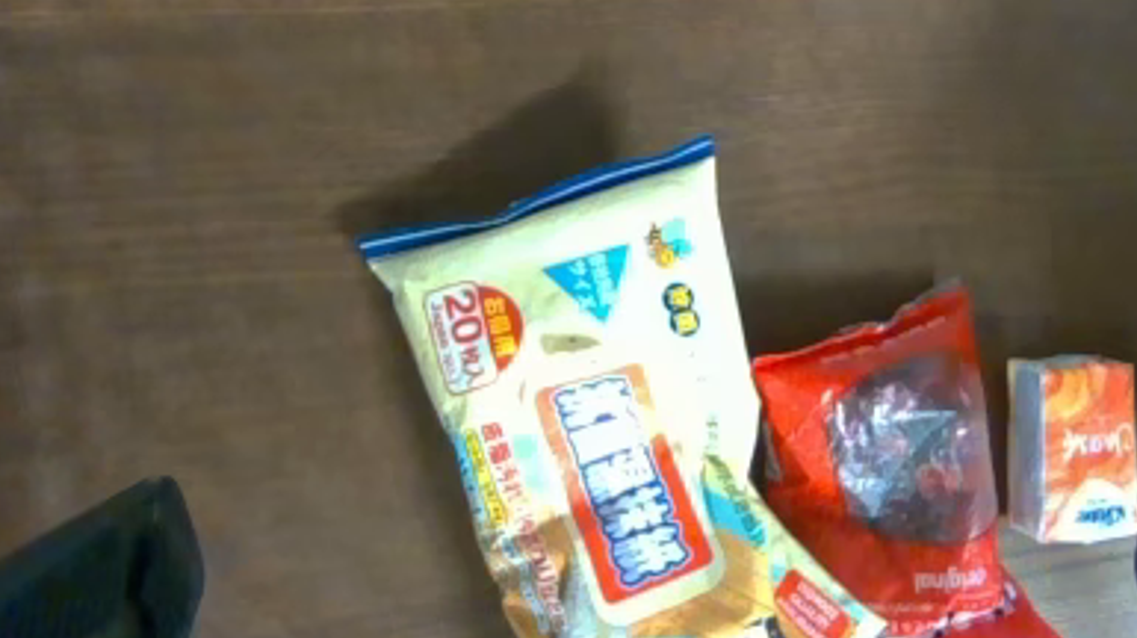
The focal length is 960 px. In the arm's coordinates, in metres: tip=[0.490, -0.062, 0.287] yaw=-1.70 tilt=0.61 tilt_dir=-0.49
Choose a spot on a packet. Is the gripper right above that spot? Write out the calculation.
Packet: at (565, 302)
Spot straight below the gripper: (497, 360)
Gap right in the image ≈ 0.023 m
Gap up in the image ≈ 0.021 m
Image right, in the arm's axes = (cos(yaw), sin(yaw)) = (cos(-1.70), sin(-1.70)) = (-0.129, -0.992)
Image up, in the arm's axes = (-sin(yaw), cos(yaw)) = (0.992, -0.129)
Move = gap right × image right + gap up × image up = 0.023 × (-0.129, -0.992) + 0.021 × (0.992, -0.129) = (0.018, -0.026) m
New position = tip + move = (0.490, -0.062) + (0.018, -0.026) = (0.508, -0.088) m
Distance to move = √(0.018² + (-0.026)²) = 0.032 m
Lined up (within 0.02 m)? 0.032 ≥ 0.02, so no
